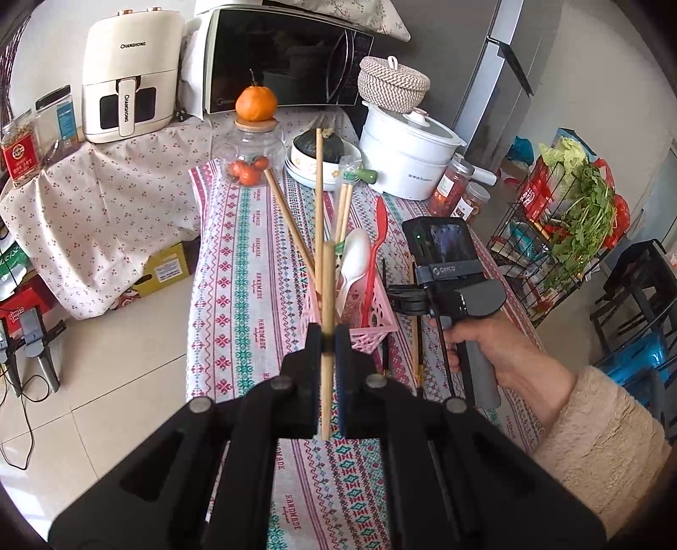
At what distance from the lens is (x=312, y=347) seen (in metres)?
0.098

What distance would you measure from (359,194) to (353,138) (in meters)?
0.340

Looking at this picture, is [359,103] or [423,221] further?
[359,103]

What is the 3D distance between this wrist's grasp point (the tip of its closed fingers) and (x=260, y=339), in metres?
0.188

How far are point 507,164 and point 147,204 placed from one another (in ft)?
9.869

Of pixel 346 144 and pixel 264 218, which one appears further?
pixel 346 144

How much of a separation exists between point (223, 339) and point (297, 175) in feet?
1.148

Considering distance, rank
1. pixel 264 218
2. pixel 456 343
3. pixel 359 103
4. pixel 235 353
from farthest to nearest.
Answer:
pixel 359 103 > pixel 264 218 > pixel 235 353 > pixel 456 343

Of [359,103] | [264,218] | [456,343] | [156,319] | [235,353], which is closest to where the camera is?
[456,343]

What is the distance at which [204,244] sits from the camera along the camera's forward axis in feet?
1.261

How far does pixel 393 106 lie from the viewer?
19.25 inches

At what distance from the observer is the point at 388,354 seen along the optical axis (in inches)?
12.41

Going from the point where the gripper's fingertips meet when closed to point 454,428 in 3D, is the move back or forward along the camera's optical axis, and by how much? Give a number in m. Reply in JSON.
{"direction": "back", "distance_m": 0.075}

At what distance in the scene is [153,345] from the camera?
522mm

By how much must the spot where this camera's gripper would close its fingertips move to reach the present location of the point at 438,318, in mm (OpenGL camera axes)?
(105, -14, -96)

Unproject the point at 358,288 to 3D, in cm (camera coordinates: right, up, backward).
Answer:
(3.4, -2.4, -27.7)

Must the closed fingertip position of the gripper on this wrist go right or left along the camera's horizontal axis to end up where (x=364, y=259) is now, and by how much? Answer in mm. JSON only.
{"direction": "right", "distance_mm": 38}

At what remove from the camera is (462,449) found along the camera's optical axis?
0.157ft

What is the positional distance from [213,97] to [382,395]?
57.0 cm

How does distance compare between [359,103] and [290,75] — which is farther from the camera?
[359,103]

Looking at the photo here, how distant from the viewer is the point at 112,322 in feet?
1.683

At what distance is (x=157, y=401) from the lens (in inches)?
17.34

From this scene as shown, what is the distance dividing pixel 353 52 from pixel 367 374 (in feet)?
2.375

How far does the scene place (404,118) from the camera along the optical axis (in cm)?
49.4

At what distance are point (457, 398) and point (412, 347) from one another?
27.7cm

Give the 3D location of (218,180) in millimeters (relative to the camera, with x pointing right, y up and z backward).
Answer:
(-225, 178, -487)

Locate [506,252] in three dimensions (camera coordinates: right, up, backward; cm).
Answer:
(50.5, 3.9, -60.7)
